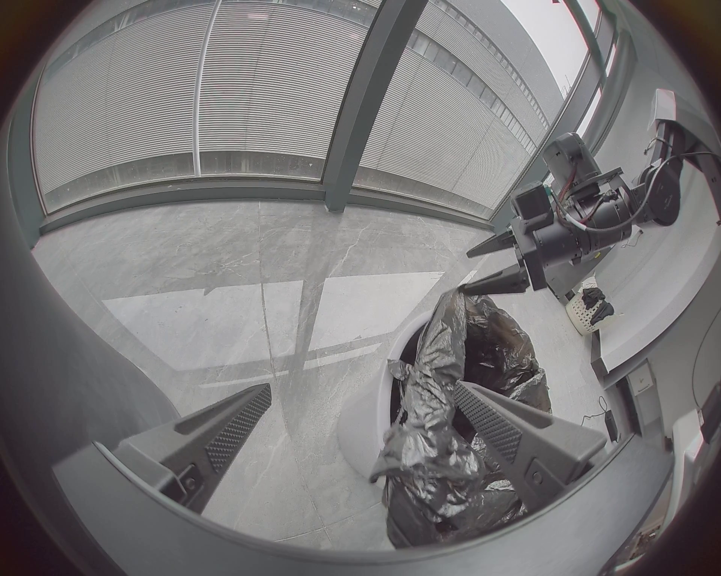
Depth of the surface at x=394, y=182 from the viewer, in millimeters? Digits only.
918
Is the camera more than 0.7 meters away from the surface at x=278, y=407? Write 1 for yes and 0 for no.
0
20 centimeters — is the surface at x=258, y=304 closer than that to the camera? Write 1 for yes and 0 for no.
0
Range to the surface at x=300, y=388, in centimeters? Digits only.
32.1
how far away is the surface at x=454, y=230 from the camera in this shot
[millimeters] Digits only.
1079
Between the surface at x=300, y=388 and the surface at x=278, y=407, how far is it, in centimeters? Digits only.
5.3
